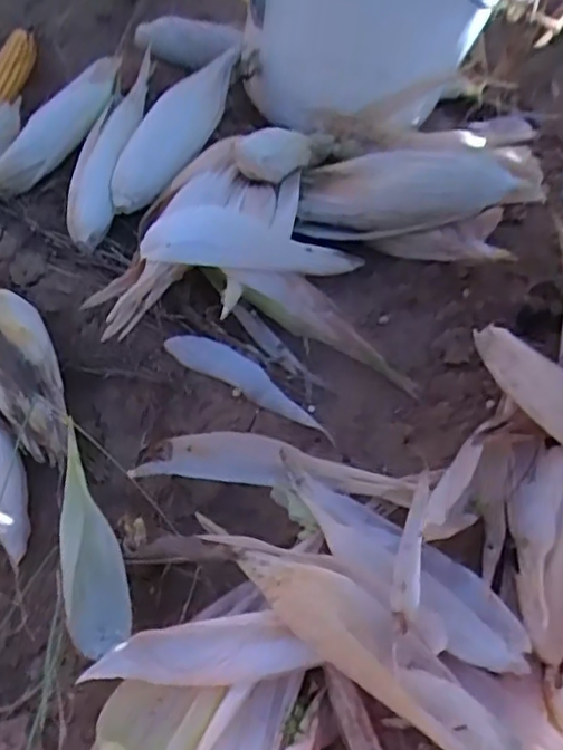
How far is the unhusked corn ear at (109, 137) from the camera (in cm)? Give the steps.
Opposite edges: (149, 46), (90, 252)
Real span ≈ 23.8 cm
Span in pixels = √((149 - 90)² + (252 - 46)²) = 214 px
Focal length ≈ 690 px
Depth = focal length × real span / span in pixels = 690 × 23.8 / 214 = 76.7 cm
